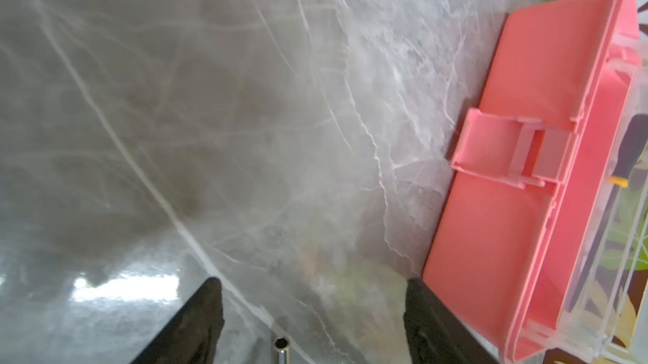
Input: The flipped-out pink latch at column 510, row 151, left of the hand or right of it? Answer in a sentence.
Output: To center on the flipped-out pink latch at column 510, row 151, the arm must translate right.
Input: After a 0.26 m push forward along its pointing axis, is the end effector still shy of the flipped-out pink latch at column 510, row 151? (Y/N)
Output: N.
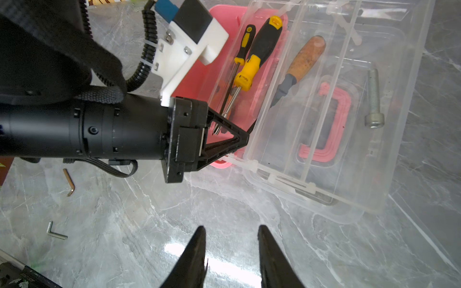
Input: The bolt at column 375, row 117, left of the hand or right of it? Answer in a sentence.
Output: To center on the bolt at column 375, row 117, the arm must translate right.
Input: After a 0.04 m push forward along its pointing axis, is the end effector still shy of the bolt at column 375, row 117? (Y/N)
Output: Y.
